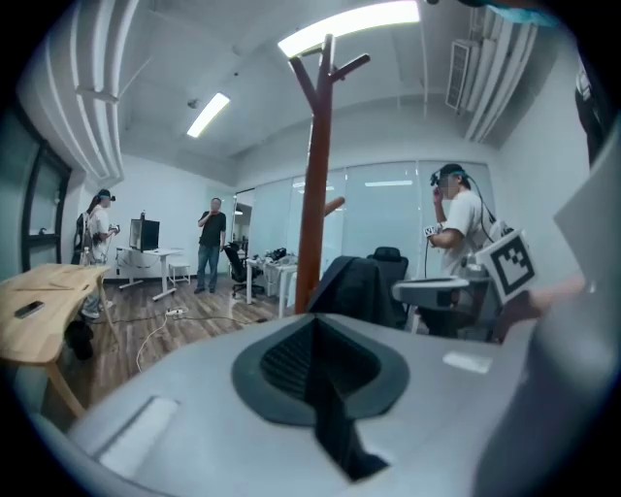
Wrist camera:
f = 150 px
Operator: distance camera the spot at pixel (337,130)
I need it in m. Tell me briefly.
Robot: About 2.42 meters.
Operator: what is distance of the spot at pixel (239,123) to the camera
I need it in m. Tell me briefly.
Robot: 2.41 meters from the camera.
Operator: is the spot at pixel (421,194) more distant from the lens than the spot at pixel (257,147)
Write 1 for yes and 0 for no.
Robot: 0
